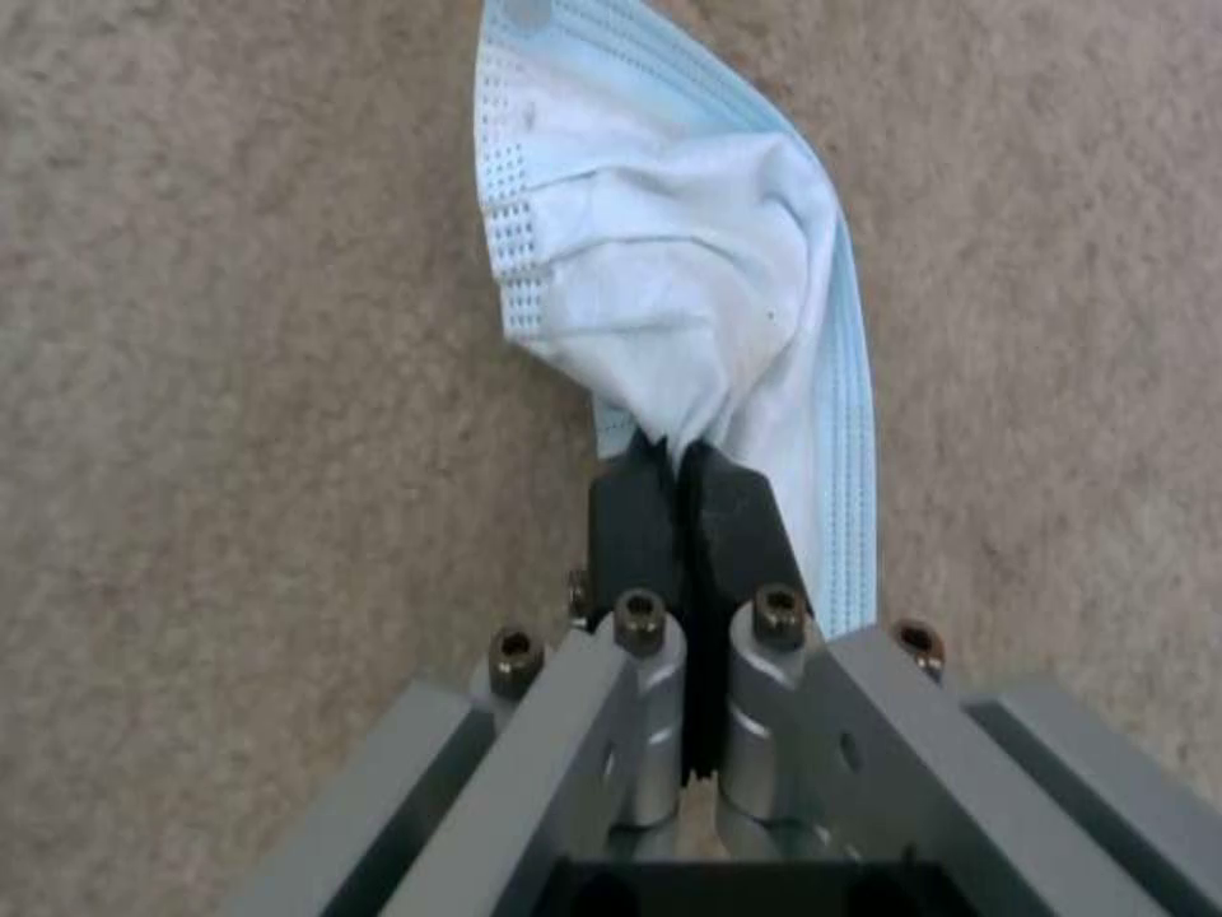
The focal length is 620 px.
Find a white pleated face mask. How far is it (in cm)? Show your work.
Pixel: (668, 233)
Opposite edges: (520, 343), (855, 283)
Size in the image = √((855 - 520)² + (343 - 283)²) = 340 px
Real size ≈ 7.8 cm
Distance = focal length × real size / size in the image = 620 × 7.8 / 340 = 14.2 cm
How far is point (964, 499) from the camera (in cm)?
15.3
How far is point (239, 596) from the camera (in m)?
0.112
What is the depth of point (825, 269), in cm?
14.0
